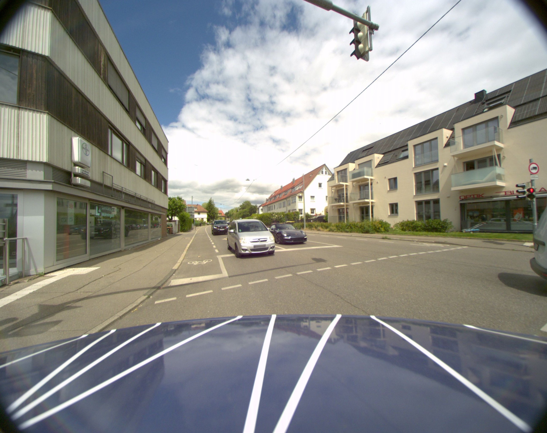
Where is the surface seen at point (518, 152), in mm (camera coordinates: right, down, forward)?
(16550, -4440, 13041)

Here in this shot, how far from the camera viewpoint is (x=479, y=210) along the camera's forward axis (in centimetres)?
1773

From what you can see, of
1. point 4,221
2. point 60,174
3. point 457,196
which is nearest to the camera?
point 4,221

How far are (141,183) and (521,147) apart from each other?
25578 millimetres

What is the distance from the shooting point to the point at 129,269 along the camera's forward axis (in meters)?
6.64

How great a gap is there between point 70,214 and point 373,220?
2086cm

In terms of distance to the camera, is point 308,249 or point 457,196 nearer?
point 308,249

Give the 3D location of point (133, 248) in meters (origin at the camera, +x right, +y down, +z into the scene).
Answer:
(-8.58, 1.82, 11.67)

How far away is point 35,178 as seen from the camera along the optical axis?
5225 millimetres

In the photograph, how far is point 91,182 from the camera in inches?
291

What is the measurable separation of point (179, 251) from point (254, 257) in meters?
5.38

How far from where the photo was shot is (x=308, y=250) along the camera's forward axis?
9.85 meters

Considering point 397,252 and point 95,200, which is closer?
point 95,200

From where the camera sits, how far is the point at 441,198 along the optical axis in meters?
16.9

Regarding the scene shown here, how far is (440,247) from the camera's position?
1049cm

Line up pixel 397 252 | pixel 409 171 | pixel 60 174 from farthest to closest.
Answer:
pixel 409 171 > pixel 397 252 > pixel 60 174

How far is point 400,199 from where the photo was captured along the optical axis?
2016 cm

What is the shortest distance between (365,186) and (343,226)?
6.70 meters

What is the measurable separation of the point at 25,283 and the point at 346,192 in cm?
2781

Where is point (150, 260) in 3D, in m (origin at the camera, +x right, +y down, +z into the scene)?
(-5.43, 1.81, 8.39)

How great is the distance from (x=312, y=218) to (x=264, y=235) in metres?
35.1

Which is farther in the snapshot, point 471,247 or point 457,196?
point 457,196

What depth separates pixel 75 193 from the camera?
20.2 ft
